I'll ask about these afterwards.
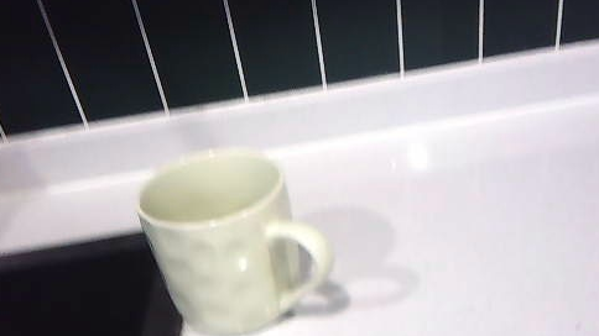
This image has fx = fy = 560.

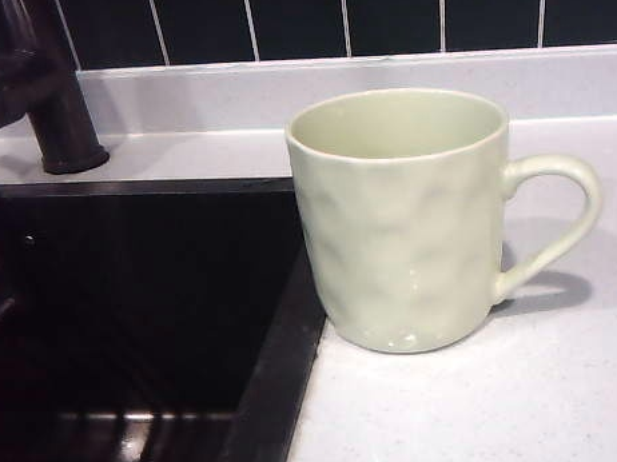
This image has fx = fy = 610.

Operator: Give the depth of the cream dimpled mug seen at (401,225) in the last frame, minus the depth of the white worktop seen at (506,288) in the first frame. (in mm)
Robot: -131 millimetres
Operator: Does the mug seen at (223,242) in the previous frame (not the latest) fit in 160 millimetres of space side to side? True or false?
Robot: true
